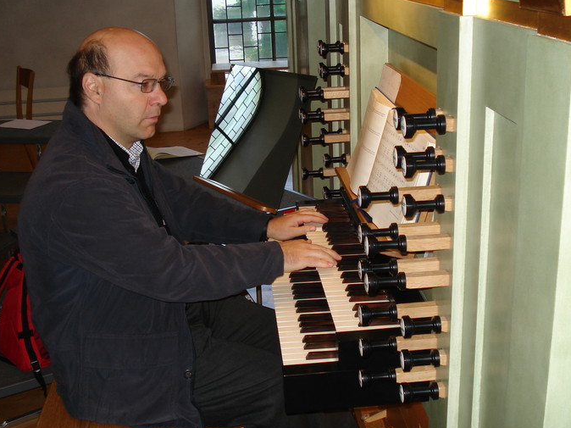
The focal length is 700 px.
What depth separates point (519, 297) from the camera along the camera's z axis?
104 cm

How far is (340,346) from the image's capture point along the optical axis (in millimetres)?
1685

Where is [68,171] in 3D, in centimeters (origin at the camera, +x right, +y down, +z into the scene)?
(-57, -11, 186)

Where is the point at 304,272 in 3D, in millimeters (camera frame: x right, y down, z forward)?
(61, 187, 2244)

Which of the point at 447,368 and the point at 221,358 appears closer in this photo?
the point at 447,368

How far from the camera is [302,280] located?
2182 mm

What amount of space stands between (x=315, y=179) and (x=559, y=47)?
3.09m

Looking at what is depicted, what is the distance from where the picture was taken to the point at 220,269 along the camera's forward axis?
1943mm

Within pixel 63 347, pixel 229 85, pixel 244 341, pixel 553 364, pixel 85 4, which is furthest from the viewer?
pixel 85 4

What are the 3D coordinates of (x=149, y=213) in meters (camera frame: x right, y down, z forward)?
(-0.40, 0.00, 2.08)

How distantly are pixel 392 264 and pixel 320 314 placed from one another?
0.47m

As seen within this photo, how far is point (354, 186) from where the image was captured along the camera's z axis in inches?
88.2

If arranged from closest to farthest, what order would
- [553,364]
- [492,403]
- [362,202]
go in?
[553,364]
[492,403]
[362,202]

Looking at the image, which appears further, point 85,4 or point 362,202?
point 85,4

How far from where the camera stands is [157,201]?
7.76ft

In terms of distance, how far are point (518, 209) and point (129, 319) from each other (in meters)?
1.28

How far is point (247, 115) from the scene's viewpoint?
3163mm

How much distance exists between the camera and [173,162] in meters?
3.99

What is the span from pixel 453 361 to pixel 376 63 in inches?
52.2

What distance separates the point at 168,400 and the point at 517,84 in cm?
139

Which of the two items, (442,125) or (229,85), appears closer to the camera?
(442,125)

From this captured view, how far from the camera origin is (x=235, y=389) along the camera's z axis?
6.85ft

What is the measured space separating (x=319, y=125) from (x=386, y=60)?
3.77 ft
